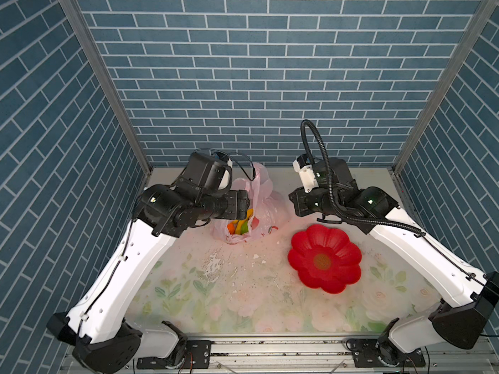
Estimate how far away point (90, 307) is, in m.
0.381
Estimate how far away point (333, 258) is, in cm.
95.4
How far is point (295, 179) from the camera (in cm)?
120.0
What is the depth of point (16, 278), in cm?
59.7
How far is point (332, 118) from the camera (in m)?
1.067
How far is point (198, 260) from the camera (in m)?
0.943
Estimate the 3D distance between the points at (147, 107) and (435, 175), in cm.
114.3
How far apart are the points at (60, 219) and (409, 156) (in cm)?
133.1
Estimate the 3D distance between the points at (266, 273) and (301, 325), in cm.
19.9
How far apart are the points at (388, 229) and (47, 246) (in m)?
0.822
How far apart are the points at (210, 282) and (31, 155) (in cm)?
60.6
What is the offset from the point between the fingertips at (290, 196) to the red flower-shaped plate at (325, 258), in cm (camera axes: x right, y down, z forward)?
14.8, 22.8, 21.2
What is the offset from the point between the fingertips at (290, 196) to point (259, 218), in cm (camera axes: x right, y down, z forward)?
-8.9, 7.8, 15.5
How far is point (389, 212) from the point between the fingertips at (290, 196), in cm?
29.8
